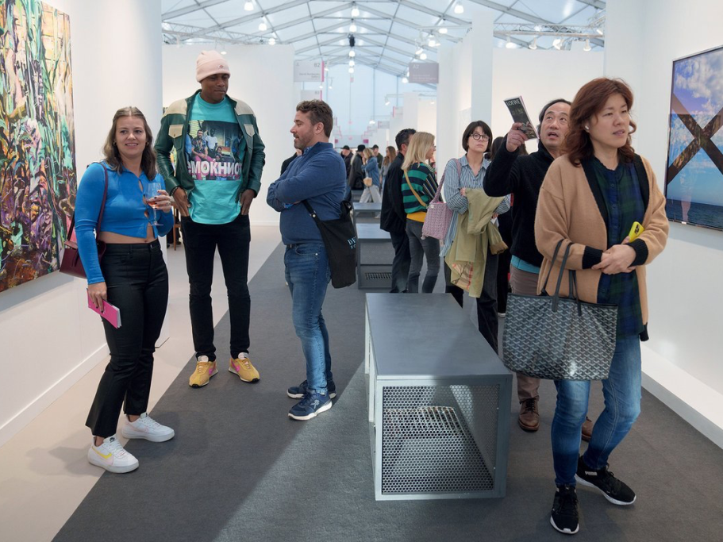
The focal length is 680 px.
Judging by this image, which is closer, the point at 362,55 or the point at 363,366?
the point at 363,366

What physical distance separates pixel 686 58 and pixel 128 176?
10.4 feet

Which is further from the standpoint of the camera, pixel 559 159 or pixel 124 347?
pixel 124 347

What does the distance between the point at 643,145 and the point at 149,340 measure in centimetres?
341

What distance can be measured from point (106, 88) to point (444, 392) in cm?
288

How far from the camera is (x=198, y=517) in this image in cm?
251

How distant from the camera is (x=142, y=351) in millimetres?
3043

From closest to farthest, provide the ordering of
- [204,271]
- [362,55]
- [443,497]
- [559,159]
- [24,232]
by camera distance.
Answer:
[559,159] → [443,497] → [24,232] → [204,271] → [362,55]

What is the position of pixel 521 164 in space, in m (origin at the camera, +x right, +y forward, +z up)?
(0.70, 2.95, 0.46)

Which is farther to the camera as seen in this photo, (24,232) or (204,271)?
(204,271)

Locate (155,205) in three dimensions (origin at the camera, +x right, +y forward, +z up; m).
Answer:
(-0.86, 2.86, 0.28)

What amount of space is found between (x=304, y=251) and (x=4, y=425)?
158 centimetres

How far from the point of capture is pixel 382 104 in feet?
121

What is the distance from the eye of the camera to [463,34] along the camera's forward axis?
66.8 ft

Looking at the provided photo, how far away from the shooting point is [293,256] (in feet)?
10.9

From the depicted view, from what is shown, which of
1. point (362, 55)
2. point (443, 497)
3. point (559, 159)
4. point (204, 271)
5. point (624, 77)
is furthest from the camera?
point (362, 55)

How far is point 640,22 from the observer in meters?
4.56

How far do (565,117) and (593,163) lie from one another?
2.67 ft

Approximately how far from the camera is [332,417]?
11.5 ft

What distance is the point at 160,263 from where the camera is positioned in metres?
2.97

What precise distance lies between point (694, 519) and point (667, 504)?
123mm

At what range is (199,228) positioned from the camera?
3.72m

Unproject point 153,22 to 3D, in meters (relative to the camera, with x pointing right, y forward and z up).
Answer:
(-1.54, 5.07, 1.84)
